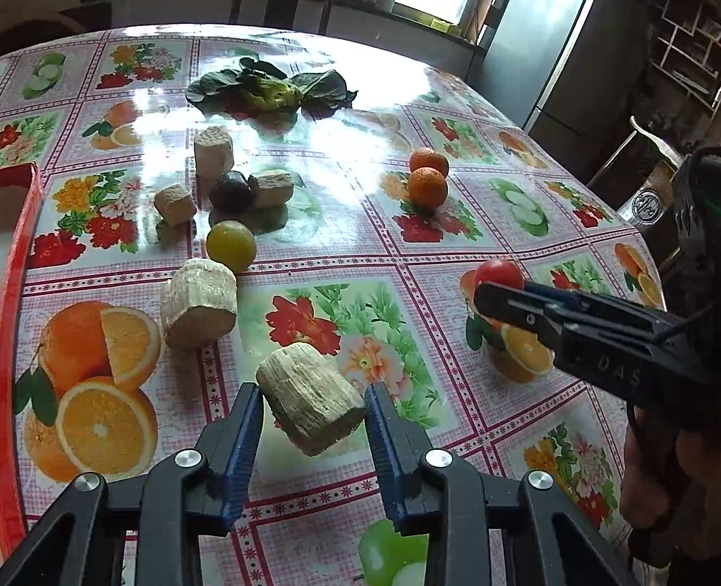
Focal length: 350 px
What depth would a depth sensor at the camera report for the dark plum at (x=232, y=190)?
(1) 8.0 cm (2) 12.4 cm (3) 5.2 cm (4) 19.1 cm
(4) 19.1 cm
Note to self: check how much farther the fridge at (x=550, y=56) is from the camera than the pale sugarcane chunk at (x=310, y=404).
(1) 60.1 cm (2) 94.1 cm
(2) 94.1 cm
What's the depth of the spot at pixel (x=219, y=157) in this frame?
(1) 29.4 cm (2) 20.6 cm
(2) 20.6 cm
